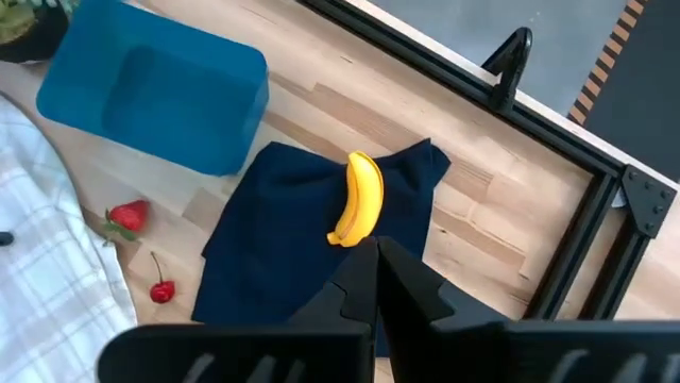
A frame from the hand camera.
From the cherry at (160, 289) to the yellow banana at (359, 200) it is 22 cm.
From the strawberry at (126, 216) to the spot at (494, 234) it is 39 cm.
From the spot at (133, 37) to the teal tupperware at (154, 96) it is 7 cm.
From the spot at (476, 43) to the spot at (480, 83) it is 108 cm.
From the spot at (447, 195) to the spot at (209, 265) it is 27 cm.
